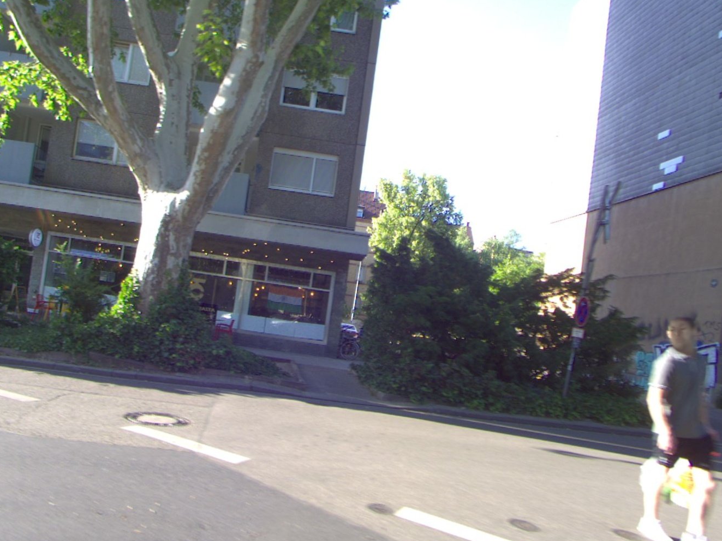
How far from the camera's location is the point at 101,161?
1799 centimetres

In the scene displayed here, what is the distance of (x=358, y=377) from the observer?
41.6 ft

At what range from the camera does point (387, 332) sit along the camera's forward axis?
11600 mm

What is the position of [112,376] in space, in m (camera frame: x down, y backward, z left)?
(1.76, -9.00, 4.34)

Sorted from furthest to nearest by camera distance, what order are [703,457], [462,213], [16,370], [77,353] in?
[462,213]
[77,353]
[16,370]
[703,457]

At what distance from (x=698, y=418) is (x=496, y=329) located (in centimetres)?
692

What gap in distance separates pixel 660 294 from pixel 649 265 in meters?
1.52

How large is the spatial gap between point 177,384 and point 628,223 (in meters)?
22.8

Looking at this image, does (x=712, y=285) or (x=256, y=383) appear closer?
(x=256, y=383)

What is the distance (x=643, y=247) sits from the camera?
80.1 ft

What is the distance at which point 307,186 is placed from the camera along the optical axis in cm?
1856

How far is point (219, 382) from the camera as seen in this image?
9.34 metres

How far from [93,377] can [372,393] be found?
5255 millimetres

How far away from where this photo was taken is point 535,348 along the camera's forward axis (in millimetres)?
11685

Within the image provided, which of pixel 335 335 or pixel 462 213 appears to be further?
pixel 462 213

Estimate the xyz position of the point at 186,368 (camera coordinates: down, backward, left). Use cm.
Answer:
(171, -950, 319)

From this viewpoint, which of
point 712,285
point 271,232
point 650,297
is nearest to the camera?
point 271,232

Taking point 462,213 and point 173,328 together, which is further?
point 462,213

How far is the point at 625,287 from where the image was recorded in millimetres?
25022

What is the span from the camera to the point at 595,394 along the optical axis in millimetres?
12258

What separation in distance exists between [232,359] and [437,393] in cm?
405

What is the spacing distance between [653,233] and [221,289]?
19204 mm

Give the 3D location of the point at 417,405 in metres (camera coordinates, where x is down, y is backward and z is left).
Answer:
(2.48, -10.21, -1.07)
